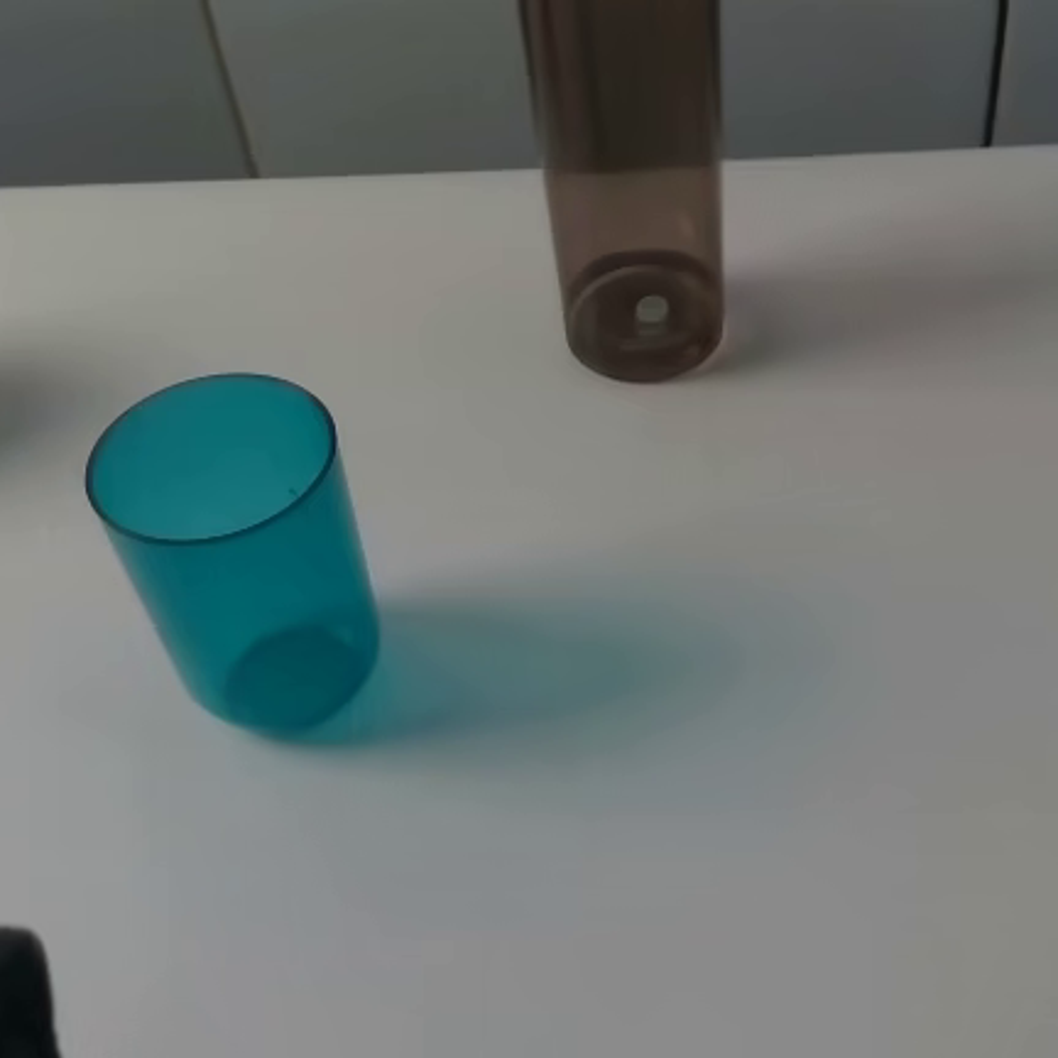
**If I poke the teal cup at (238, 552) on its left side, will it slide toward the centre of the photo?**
yes

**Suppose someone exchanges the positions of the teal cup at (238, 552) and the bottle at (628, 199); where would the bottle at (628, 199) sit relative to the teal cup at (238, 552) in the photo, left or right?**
left

